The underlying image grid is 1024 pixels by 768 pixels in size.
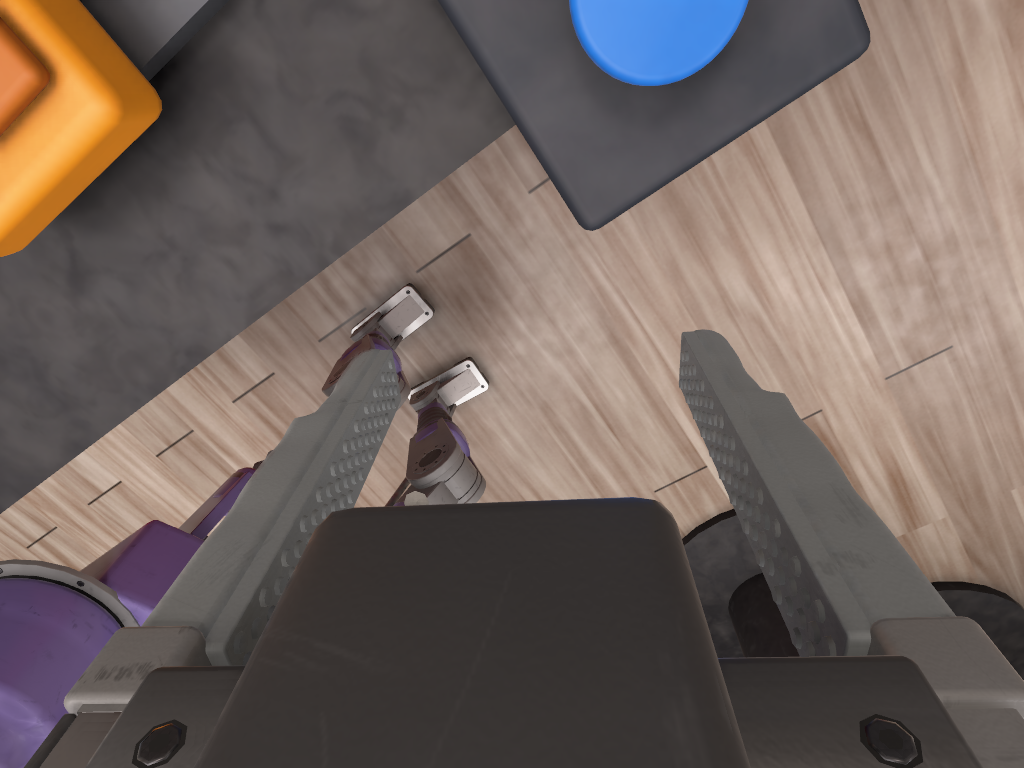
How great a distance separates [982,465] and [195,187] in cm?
165.3

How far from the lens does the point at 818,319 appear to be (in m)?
1.212

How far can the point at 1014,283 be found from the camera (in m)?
1.159

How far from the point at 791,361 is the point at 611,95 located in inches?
44.78

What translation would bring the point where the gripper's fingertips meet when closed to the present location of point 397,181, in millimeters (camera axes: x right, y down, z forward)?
(-69, -106, 151)

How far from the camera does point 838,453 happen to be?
135.6 cm

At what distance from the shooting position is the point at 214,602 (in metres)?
0.085

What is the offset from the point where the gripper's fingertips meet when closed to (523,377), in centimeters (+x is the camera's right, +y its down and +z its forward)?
(1.9, -1.0, 113.9)

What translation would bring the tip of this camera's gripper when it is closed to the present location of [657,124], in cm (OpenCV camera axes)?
(6.1, -11.6, 10.5)

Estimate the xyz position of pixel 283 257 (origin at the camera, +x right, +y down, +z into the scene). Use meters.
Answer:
(-0.134, -0.074, 0.342)

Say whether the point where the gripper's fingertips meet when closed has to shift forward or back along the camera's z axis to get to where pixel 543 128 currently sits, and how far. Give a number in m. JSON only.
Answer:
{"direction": "forward", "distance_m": 0.108}

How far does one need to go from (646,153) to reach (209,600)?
0.263m

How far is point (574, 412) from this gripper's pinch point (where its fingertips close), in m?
1.183

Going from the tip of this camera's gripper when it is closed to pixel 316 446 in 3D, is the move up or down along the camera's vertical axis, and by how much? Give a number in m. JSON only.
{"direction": "down", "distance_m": 0.018}

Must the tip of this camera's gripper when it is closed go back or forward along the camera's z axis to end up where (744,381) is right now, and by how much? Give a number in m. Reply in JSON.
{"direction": "back", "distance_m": 0.037}

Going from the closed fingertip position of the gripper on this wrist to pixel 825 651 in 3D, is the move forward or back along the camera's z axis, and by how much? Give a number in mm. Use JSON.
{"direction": "back", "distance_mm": 90}

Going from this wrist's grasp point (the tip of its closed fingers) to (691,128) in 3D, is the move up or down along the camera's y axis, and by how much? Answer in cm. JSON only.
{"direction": "up", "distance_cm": 11.4}

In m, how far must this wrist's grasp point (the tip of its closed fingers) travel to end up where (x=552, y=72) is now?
0.168

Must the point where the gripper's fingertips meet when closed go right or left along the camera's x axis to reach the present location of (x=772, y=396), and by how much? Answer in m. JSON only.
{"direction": "right", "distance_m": 0.049}

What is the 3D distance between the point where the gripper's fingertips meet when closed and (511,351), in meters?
1.113
